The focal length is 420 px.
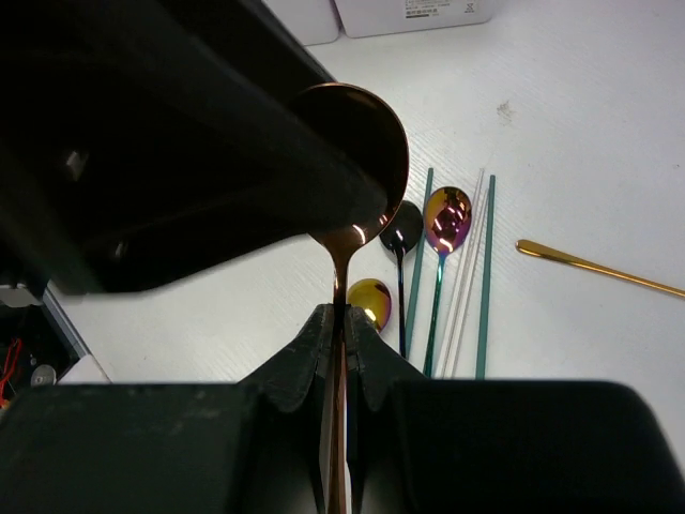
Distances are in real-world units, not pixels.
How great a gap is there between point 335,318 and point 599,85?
1.193 ft

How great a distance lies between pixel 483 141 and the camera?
0.372m

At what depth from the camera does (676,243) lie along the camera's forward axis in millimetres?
318

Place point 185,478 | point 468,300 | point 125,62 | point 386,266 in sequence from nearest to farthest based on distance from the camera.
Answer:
1. point 185,478
2. point 125,62
3. point 468,300
4. point 386,266

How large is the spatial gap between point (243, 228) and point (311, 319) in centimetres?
3.4

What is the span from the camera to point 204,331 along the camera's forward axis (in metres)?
0.392

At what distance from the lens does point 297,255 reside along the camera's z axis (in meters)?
0.388

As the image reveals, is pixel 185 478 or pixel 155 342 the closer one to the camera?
pixel 185 478

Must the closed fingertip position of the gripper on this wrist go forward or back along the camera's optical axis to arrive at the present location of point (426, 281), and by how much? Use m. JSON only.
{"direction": "forward", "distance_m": 0.206}

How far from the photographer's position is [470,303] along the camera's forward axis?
34.3cm

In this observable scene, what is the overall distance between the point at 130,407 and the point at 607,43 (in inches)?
18.19

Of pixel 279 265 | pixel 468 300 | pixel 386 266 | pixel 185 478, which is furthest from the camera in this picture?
pixel 279 265

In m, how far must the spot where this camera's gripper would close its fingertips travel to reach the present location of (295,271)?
0.239

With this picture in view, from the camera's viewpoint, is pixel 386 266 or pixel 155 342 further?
pixel 155 342

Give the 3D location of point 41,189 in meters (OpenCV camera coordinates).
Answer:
(-0.056, -0.012, 0.078)

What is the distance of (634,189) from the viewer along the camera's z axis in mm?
333

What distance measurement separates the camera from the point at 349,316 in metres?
0.127

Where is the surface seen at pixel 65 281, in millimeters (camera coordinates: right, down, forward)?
(-64, 6, 98)

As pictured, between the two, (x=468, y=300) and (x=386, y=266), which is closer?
(x=468, y=300)

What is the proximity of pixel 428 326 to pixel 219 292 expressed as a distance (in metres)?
0.194

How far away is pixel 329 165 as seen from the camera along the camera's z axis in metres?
0.107

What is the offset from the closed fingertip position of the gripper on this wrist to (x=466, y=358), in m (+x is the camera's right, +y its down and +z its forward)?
(0.101, 0.061, 0.185)

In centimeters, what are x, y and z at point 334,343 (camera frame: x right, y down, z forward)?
(-0.1, 2.2, 10.7)

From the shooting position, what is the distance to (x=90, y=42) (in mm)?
66

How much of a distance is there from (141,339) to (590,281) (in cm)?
39.9

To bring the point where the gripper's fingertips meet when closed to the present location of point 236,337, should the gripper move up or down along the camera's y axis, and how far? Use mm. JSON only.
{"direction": "down", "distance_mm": 54}

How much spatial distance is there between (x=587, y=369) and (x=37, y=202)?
0.350 meters
